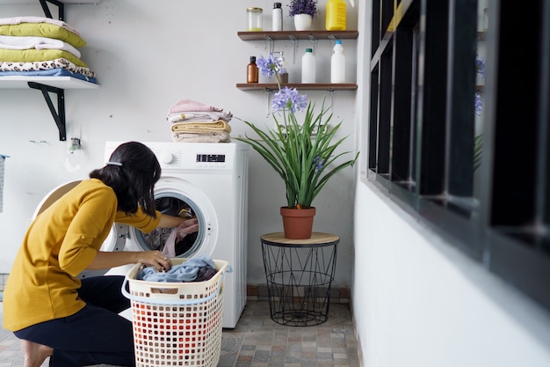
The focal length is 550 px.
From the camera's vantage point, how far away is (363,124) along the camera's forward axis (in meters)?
2.75

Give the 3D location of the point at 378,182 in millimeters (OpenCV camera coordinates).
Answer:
(382, -3, 2043)

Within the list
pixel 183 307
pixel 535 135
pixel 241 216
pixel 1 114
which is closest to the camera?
pixel 535 135

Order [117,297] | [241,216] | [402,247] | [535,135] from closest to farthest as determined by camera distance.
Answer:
[535,135] → [402,247] → [117,297] → [241,216]

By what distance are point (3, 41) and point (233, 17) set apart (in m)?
1.33

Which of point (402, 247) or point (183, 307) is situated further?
point (183, 307)

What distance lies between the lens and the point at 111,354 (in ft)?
7.16

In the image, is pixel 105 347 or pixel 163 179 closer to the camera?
pixel 105 347

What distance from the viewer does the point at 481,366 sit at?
63cm

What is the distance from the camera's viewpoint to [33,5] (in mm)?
3494

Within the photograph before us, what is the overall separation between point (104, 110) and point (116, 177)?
1.50m

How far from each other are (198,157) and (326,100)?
0.96 metres

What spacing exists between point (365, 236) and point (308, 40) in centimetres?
148

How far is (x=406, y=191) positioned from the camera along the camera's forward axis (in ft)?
4.12

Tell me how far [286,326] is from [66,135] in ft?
6.08

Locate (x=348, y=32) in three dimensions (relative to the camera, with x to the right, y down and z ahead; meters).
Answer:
(0.42, -0.87, 3.17)

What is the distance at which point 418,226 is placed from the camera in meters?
1.05

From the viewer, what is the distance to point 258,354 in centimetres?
259

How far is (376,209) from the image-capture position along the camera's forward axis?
6.23ft

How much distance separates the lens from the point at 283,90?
289 centimetres

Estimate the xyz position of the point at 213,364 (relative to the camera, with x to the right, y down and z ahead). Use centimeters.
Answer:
(-24, 70, 214)

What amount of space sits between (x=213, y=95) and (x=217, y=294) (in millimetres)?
1661

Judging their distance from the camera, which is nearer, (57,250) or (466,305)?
(466,305)
